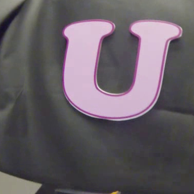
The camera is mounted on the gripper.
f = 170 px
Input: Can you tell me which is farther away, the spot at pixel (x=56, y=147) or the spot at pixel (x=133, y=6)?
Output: The spot at pixel (x=56, y=147)
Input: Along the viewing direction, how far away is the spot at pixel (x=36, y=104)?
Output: 46 cm
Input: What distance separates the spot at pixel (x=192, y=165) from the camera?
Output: 37 cm
